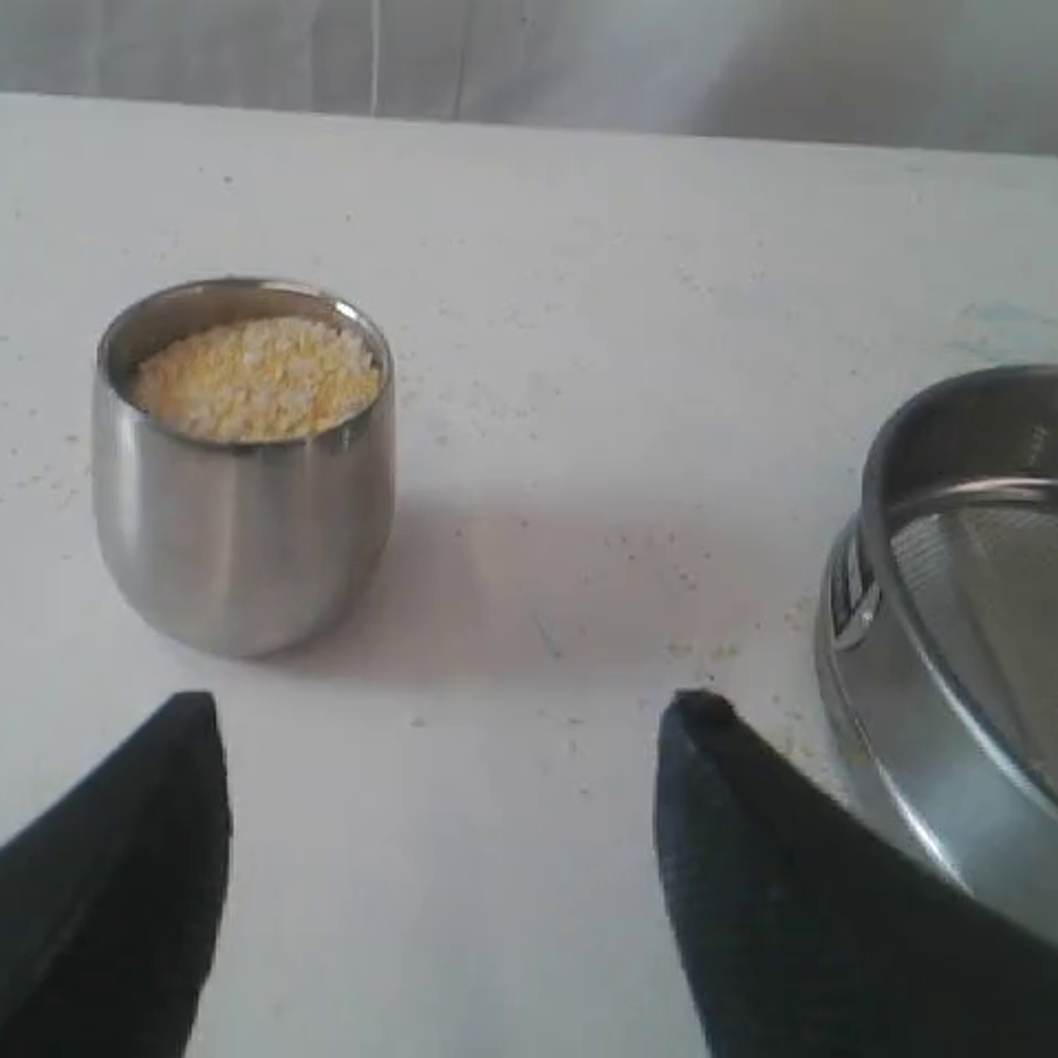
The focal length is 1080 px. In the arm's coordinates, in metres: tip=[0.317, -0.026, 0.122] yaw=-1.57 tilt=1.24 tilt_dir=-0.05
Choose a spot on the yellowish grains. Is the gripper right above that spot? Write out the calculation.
Yellowish grains: pixel (258, 373)
Where the gripper would land: below the image
Error right in the image ≈ -0.035 m
Error up in the image ≈ 0.145 m
Image right, in the arm's axes = (cos(yaw), sin(yaw)) = (cos(-1.57), sin(-1.57)) = (0.001, -1.000)
Image up, in the arm's axes = (-sin(yaw), cos(yaw)) = (1.000, 0.001)
Move = error right × image right + error up × image up = -0.035 × (0.001, -1.000) + 0.145 × (1.000, 0.001) = (0.145, 0.035) m
Target = tip + move = (0.317, -0.026) + (0.145, 0.035) = (0.462, 0.009) m
Length of the move = √(0.145² + 0.035²) = 0.149 m
Lined up (within 0.02 m)? 0.149 ≥ 0.02, so no
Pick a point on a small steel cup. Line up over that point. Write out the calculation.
Small steel cup: pixel (243, 474)
Where the gripper would land: below the image
Error right in the image ≈ -0.034 m
Error up in the image ≈ 0.107 m
Image right, in the arm's axes = (cos(yaw), sin(yaw)) = (cos(-1.57), sin(-1.57)) = (0.001, -1.000)
Image up, in the arm's axes = (-sin(yaw), cos(yaw)) = (1.000, 0.001)
Move = error right × image right + error up × image up = -0.034 × (0.001, -1.000) + 0.107 × (1.000, 0.001) = (0.107, 0.034) m
Target = tip + move = (0.317, -0.026) + (0.107, 0.034) = (0.424, 0.008) m
Length of the move = √(0.107² + 0.034²) = 0.112 m
Lined up before moving (within 0.02 m)? 0.112 ≥ 0.02, so no
